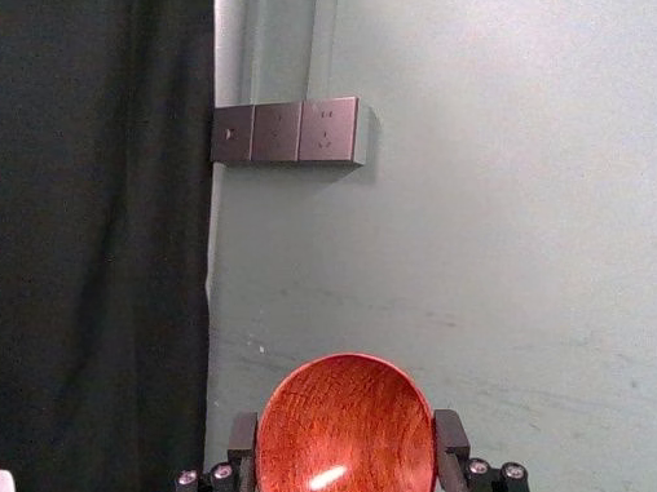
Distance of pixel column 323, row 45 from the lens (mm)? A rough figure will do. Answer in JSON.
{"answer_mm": 745}
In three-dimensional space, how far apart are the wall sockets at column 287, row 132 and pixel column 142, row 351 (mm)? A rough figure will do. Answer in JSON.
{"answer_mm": 424}
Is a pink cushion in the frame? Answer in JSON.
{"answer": false}
